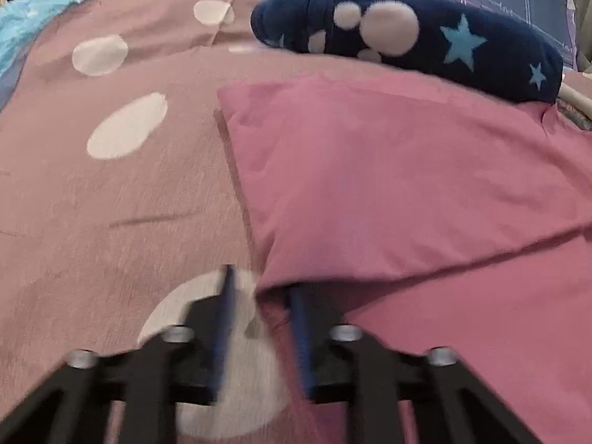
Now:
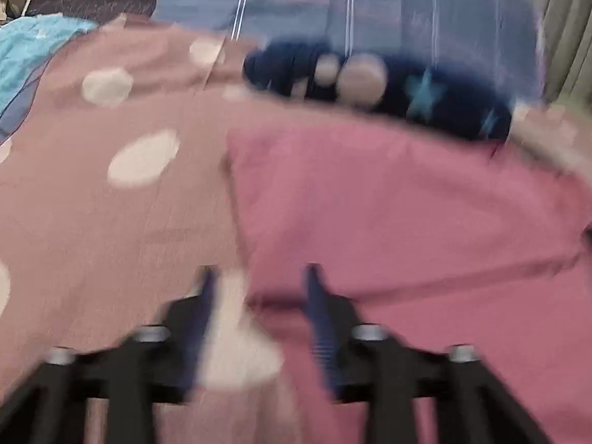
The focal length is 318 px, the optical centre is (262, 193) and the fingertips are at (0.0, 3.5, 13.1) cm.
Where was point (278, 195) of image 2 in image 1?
[285, 159]
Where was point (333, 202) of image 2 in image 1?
[359, 167]
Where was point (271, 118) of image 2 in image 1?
[282, 70]
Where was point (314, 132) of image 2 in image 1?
[334, 81]
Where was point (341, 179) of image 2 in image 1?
[369, 137]
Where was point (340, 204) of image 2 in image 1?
[368, 169]
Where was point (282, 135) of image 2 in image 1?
[294, 85]
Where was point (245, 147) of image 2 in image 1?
[244, 101]
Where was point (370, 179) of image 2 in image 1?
[406, 137]
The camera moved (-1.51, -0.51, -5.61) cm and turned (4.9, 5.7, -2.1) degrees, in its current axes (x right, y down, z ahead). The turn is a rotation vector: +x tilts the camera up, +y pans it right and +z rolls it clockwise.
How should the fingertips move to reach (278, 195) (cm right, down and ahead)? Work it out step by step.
Same point in image 1: (285, 159)
Lens distortion: small
Without the rotation = (285, 159) rotated by (-4.9, -5.7, 2.1) degrees = (254, 187)
Parallax in x = 254 - 278 = -24 px
Pixels from centre = 254 - 262 = -8 px
Depth = (focal length * move right - pixels from centre * move ahead) / parallax = (318 * (-1.51) - (-8) * (-5.61)) / (-24) = (-480.18 - 44.88) / (-24) = -525.06 / (-24) = 21.9 cm
Right of the camera = (x - centre x) * depth / focal length = (278 - 262) * 21.9 / 318 = 1.1 cm
Down from the camera = (y - centre y) * depth / focal length = (195 - 193) * 21.9 / 318 = 0.1 cm
From the fingertips = (right, down, depth) - fingertips = (1.1, 0.1, 21.9) - (0.0, 3.5, 13.1) = (1.1, -3.4, 8.8) cm
Between the fingers? no
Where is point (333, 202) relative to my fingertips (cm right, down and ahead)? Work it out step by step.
Same point in image 1: (359, 167)
Lens distortion: small
Without the rotation = (359, 167) rotated by (-4.9, -5.7, 2.1) degrees = (325, 197)
Parallax in x = 325 - 333 = -8 px, too small to triangulate
Depth ~ 22.9 cm
Right of the camera ~ 5.3 cm
Down from the camera ~ 0.7 cm
From the fingertips = (right, down, depth) - fingertips = (5.3, 0.7, 22.9) - (0.0, 3.5, 13.1) = (5.3, -2.8, 9.8) cm
Between the fingers? no
